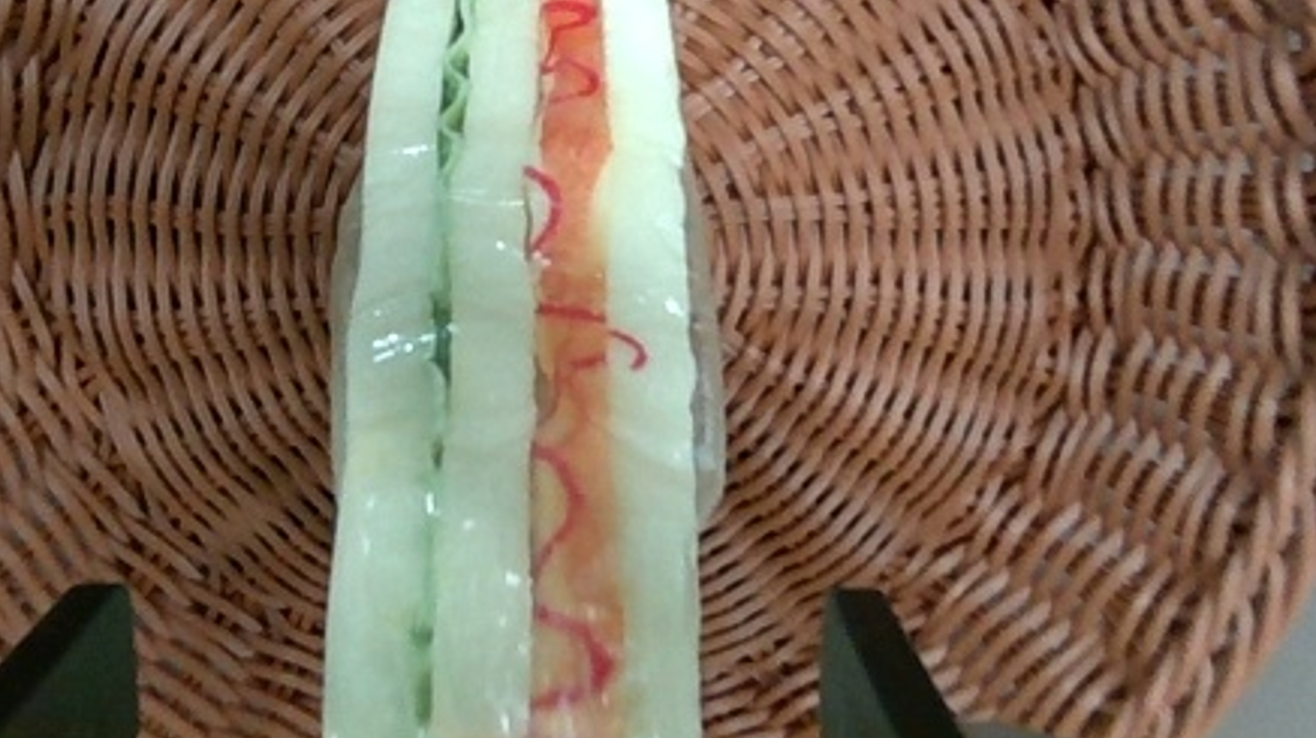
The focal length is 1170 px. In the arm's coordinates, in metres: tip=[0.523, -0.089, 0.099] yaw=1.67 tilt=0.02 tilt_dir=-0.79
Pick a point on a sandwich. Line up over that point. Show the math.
Sandwich: at (522, 429)
Going straight down, the gripper lands at: (487, 606)
Gap right in the picture ≈ 0.006 m
Gap up in the picture ≈ 0.027 m
Picture right, in the arm's axes = (cos(yaw), sin(yaw)) = (cos(1.67), sin(1.67)) = (-0.099, 0.995)
Picture up, in the arm's axes = (-sin(yaw), cos(yaw)) = (-0.995, -0.099)
Move = gap right × picture right + gap up × picture up = 0.006 × (-0.099, 0.995) + 0.027 × (-0.995, -0.099) = (-0.027, 0.003) m
New position = tip + move = (0.523, -0.089) + (-0.027, 0.003) = (0.496, -0.086) m
Distance to move = √((-0.027)² + 0.003²) = 0.027 m
Lined up to begin with (within 0.02 m)? 0.027 ≥ 0.02, so no
